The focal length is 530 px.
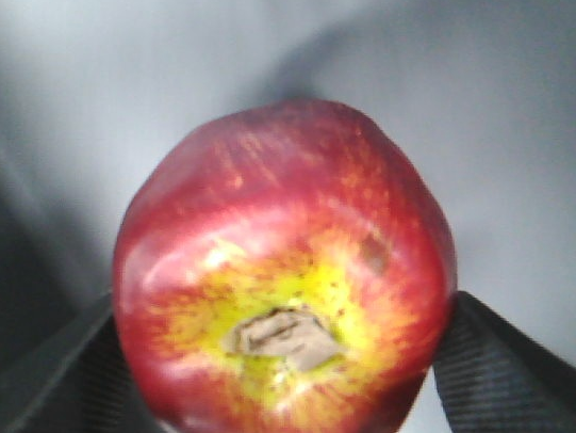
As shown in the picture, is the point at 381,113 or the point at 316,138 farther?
the point at 381,113

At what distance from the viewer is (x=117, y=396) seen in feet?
0.35

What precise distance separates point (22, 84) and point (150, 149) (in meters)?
0.06

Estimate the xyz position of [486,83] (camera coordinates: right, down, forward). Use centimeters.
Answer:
(7.2, -4.9, 19.3)

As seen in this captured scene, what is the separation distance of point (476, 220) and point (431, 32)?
73mm

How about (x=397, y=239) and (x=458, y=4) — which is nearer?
(x=397, y=239)

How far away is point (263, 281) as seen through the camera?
0.296ft

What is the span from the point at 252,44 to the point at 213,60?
16 mm

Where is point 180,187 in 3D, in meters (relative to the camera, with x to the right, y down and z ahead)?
(-0.019, -0.005, 0.094)

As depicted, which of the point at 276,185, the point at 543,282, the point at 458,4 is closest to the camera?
the point at 276,185

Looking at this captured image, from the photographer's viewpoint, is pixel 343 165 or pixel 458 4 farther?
pixel 458 4

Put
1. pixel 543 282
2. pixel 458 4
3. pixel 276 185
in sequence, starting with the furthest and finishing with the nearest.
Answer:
pixel 543 282 > pixel 458 4 > pixel 276 185

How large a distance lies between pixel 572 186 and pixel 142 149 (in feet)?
0.54

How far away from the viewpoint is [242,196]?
3.55 inches

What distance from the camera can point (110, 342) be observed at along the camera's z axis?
10.1cm

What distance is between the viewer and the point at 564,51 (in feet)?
0.62

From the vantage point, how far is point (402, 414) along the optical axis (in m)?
0.10

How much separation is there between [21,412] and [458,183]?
0.554 ft

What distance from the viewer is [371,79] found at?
19.6 centimetres

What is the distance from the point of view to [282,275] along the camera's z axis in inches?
3.55

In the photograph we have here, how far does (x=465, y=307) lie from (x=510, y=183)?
10.8 cm

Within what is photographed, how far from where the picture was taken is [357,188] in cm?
9.3

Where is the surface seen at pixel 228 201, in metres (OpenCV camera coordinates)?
(-0.010, -0.003, 0.090)
